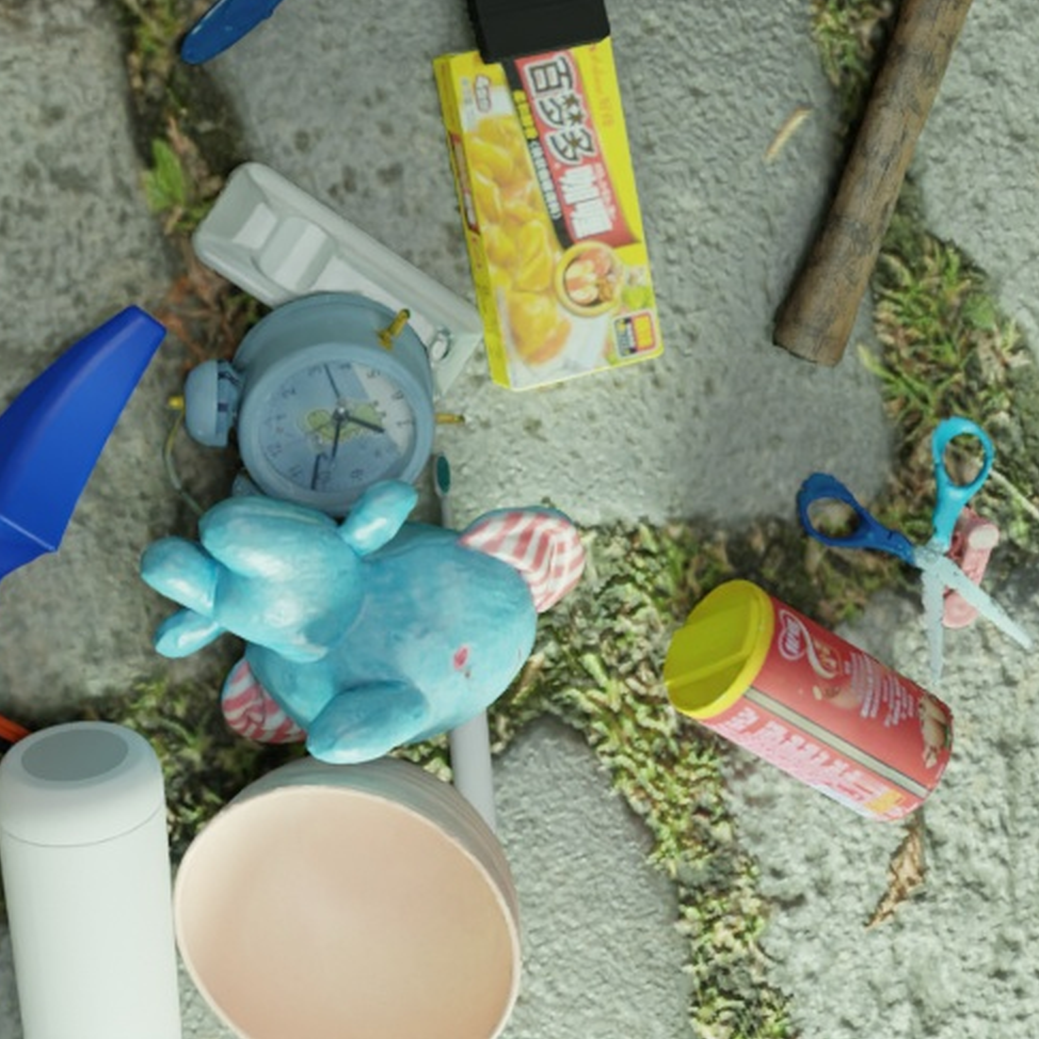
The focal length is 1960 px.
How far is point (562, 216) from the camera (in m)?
0.85
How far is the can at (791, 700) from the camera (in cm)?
90.3
